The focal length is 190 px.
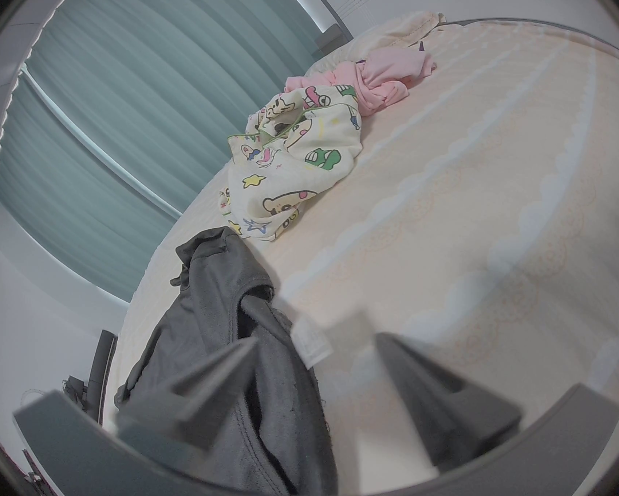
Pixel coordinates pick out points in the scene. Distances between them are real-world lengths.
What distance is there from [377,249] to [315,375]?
85 mm

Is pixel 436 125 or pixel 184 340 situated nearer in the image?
pixel 436 125

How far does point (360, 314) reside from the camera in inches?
4.01

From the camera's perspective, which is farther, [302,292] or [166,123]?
[166,123]

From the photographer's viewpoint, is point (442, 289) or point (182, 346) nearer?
point (442, 289)

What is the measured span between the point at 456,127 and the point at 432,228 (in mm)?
112

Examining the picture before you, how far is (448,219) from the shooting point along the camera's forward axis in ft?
0.312

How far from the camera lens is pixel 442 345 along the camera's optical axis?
0.227ft

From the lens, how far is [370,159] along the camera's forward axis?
0.560 feet

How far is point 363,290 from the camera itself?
10.8cm

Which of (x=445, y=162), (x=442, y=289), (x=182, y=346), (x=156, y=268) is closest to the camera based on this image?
(x=442, y=289)

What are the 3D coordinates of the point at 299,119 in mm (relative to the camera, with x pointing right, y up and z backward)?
(-14, 173, -223)

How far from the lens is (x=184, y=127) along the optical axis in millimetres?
1049

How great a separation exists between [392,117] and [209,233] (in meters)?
0.318

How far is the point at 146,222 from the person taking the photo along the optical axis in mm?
1359

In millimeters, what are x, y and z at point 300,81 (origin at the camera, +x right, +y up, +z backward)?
(-13, 242, -218)

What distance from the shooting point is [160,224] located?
1410mm

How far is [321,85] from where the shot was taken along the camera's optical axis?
0.184 meters

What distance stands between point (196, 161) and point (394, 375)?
1630mm

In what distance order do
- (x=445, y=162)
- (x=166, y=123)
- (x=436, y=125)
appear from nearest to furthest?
(x=445, y=162) → (x=436, y=125) → (x=166, y=123)

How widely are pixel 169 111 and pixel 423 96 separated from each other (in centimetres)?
155.8

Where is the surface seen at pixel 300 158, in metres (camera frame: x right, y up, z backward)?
(-0.010, 0.105, -0.209)

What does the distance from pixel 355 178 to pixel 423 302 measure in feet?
0.409
